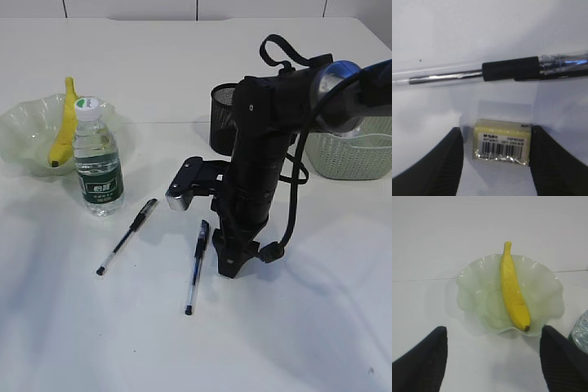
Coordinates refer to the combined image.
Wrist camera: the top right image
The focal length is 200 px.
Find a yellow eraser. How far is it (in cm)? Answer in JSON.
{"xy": [502, 142], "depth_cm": 10.7}
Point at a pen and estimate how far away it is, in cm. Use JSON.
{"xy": [508, 70], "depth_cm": 10.1}
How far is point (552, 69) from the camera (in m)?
0.099
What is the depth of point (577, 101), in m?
0.109
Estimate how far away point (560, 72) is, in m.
0.100
